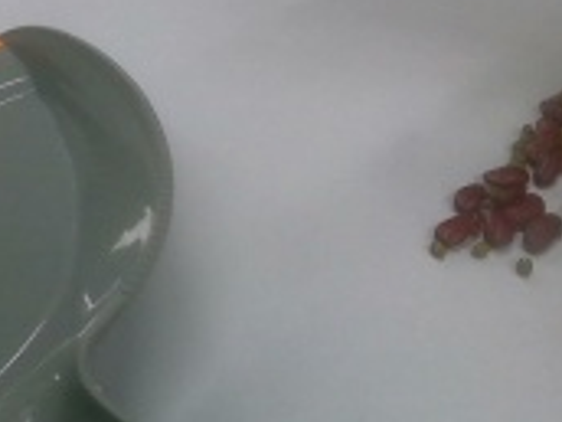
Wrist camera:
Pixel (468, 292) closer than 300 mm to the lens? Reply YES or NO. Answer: YES
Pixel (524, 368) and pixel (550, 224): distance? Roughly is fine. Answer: 58 mm
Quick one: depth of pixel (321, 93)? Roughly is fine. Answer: 261 mm
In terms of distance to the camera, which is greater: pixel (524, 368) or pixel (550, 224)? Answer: Pixel (550, 224)
